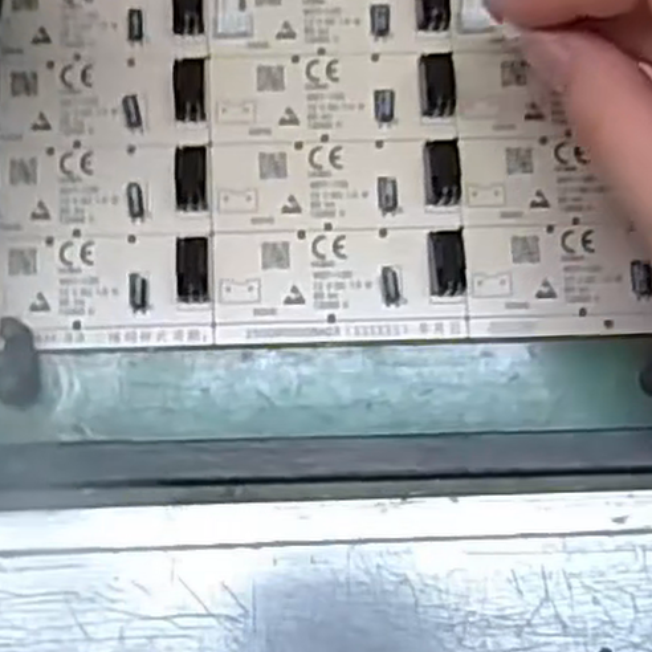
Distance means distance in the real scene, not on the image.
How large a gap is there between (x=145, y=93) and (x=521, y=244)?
107 mm

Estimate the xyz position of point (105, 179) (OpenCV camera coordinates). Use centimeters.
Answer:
(-5.8, -3.8, 25.8)

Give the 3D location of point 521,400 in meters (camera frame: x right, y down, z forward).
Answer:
(0.050, 0.019, 0.253)

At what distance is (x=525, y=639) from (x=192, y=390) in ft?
0.333

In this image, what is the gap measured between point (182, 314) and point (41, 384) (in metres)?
0.040

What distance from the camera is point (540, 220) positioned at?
0.863 feet

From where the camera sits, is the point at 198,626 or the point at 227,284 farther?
the point at 227,284

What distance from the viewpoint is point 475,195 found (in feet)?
0.862

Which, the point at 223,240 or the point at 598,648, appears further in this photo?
the point at 223,240

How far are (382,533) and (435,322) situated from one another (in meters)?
0.056

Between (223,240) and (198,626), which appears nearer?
(198,626)

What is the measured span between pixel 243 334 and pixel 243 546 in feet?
0.179

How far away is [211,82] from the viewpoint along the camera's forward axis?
0.863ft

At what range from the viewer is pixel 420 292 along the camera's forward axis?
257mm

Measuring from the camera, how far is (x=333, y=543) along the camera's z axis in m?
0.235

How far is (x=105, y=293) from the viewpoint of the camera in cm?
25.2

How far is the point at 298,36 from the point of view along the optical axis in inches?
10.56

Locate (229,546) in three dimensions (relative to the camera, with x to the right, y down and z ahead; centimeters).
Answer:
(-2.3, 5.3, 23.3)

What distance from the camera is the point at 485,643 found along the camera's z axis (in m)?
0.232

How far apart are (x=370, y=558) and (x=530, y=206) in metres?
0.102

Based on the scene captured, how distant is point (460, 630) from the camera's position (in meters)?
0.232
